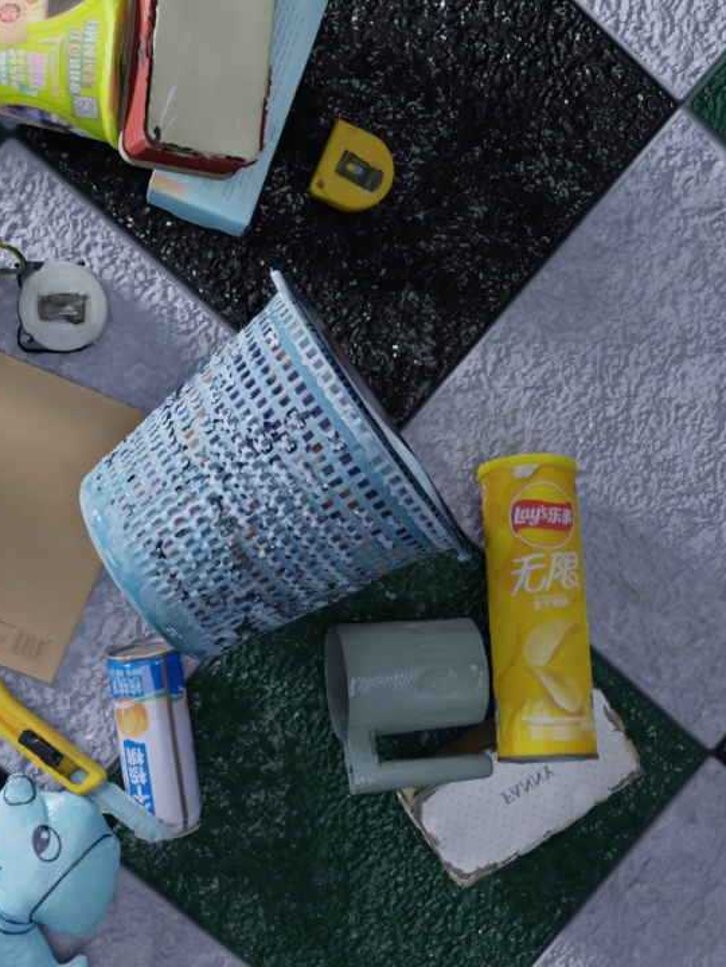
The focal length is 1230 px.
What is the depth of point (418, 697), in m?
0.840
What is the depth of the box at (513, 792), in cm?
91.8
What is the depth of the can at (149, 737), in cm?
88.7
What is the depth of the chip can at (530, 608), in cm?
87.3
